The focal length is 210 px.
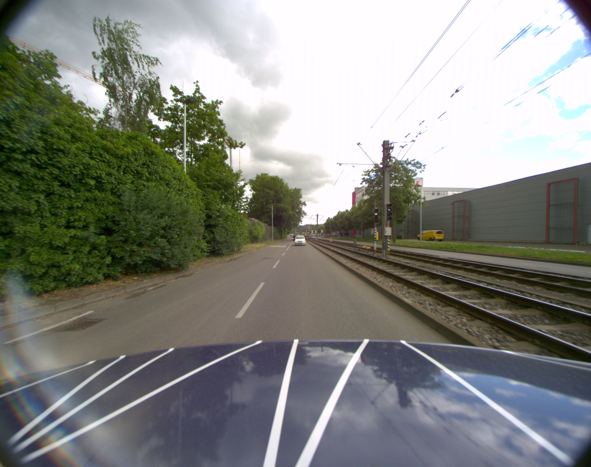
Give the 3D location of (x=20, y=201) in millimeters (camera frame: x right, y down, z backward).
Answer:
(-5687, -696, -4268)

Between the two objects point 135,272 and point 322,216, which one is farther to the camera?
point 322,216

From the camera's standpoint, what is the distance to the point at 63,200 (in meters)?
4.90

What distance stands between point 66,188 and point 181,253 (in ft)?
11.6

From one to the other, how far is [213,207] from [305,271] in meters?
6.95

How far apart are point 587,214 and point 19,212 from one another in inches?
1660

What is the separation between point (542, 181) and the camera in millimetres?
26989

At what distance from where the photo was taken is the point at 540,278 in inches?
294

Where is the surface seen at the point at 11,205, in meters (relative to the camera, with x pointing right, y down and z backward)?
(-5.64, -0.59, -4.10)

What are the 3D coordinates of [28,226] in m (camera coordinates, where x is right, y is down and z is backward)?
(-5.70, -0.20, -4.41)

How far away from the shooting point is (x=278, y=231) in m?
60.5

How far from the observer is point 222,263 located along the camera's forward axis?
486 inches

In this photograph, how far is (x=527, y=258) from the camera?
14.3m

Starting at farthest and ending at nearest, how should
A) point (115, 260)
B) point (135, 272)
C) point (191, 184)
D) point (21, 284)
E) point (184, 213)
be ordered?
point (191, 184), point (184, 213), point (135, 272), point (115, 260), point (21, 284)

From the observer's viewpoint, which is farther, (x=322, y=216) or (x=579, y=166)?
(x=322, y=216)

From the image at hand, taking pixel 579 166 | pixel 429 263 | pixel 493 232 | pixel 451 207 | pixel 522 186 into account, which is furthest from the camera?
pixel 451 207

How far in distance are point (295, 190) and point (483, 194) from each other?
41444 mm

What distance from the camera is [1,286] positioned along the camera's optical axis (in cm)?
405

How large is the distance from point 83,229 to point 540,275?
48.4ft

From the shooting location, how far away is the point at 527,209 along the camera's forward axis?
2859cm

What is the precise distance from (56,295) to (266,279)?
216 inches

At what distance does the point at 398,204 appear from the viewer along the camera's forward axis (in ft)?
110

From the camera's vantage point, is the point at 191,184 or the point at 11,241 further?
the point at 191,184
